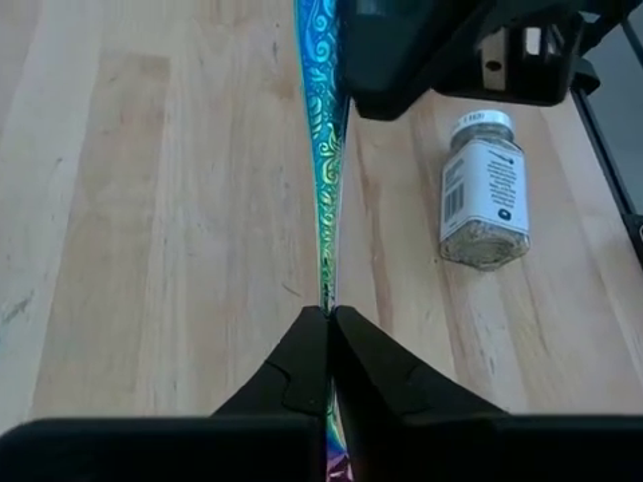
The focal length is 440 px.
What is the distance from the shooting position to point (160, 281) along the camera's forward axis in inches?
9.41

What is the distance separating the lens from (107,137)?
0.877ft

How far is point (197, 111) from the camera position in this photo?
0.297 meters

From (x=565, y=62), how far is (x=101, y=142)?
251 mm

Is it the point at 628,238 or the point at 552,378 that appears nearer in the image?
the point at 552,378

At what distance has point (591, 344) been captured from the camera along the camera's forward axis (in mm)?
313

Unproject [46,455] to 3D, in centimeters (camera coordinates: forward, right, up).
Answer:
(3.4, -2.3, -1.8)

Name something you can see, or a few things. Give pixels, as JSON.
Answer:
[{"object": "thin iridescent spoon", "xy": [319, 159]}]

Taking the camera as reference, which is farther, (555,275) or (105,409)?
(555,275)

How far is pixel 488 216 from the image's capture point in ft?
0.910

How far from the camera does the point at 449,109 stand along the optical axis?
1.229 feet

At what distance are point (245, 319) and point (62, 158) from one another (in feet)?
0.491

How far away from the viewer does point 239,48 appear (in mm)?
334

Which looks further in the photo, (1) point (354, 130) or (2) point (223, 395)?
(1) point (354, 130)

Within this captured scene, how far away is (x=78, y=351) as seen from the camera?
0.692ft

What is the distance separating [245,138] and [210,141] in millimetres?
24

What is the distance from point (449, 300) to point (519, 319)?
0.171 feet

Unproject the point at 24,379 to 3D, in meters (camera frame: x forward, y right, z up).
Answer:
(0.198, -0.145, -0.068)
